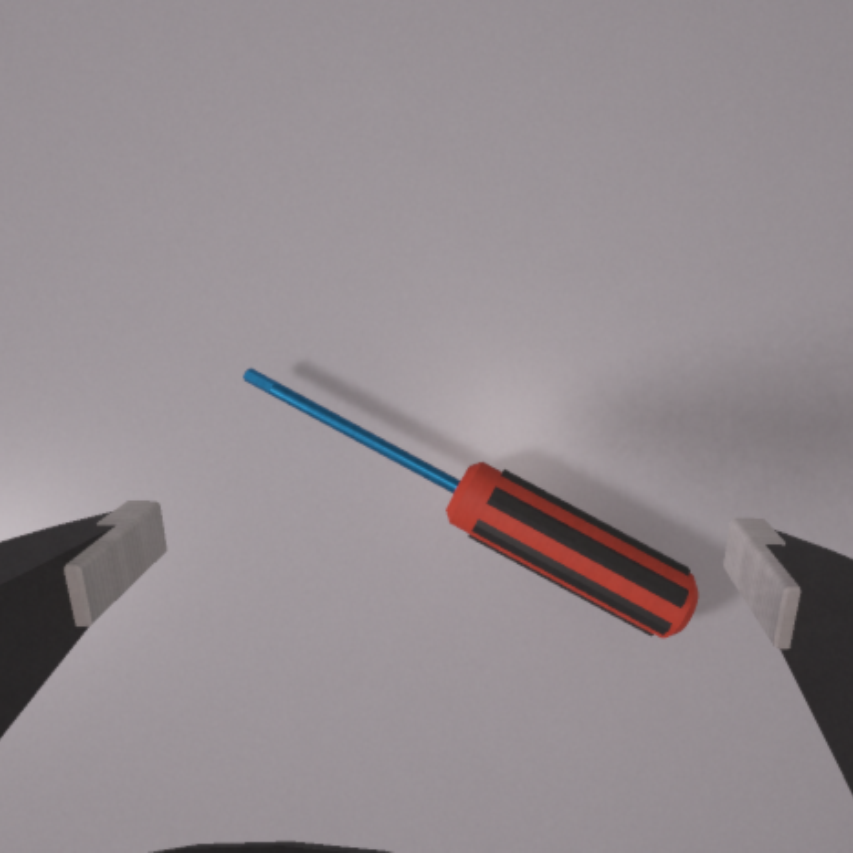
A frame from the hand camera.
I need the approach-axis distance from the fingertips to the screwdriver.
56 millimeters
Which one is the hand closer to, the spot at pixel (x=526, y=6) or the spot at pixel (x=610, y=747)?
the spot at pixel (x=610, y=747)
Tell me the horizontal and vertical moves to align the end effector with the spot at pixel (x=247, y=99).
77 millimeters to the left; 98 millimeters up
